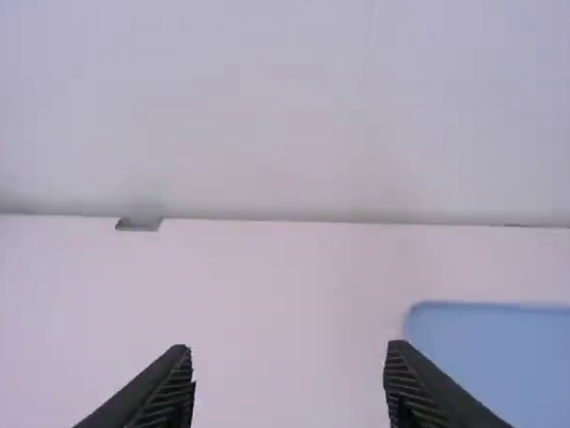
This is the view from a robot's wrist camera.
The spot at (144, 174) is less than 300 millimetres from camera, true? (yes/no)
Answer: No.
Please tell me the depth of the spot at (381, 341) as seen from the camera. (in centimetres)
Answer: Approximately 41.0 centimetres.
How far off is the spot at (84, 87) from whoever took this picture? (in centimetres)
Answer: It's 49.9 centimetres away.
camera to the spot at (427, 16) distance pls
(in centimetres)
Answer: Around 42.6 centimetres.
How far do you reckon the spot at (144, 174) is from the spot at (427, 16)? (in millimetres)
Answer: The distance is about 427 millimetres.
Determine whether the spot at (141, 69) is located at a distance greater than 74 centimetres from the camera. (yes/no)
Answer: No.
